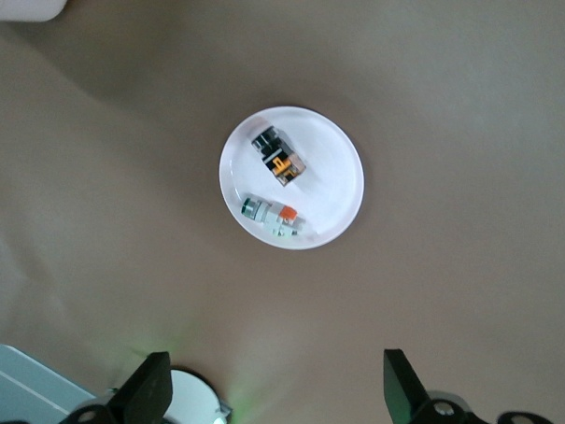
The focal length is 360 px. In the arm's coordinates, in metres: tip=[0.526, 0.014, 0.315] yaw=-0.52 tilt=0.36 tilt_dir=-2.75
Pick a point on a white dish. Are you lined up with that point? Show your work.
White dish: pixel (327, 193)
Going straight down, the gripper lands at: (345, 177)
Offset right in the picture ≈ -0.023 m
Offset up in the picture ≈ -0.022 m
Picture right, in the arm's axes = (cos(yaw), sin(yaw)) = (cos(-0.52), sin(-0.52)) = (0.868, -0.497)
Picture up, in the arm's axes = (-sin(yaw), cos(yaw)) = (0.497, 0.868)
Move = offset right × picture right + offset up × picture up = -0.023 × (0.868, -0.497) + (-0.022) × (0.497, 0.868) = (-0.031, -0.008) m
Goal = tip + move = (0.526, 0.014) + (-0.031, -0.008) = (0.495, 0.006) m
Distance to move = √((-0.031)² + (-0.008)²) = 0.032 m
Lined up (within 0.02 m)? 0.032 ≥ 0.02, so no
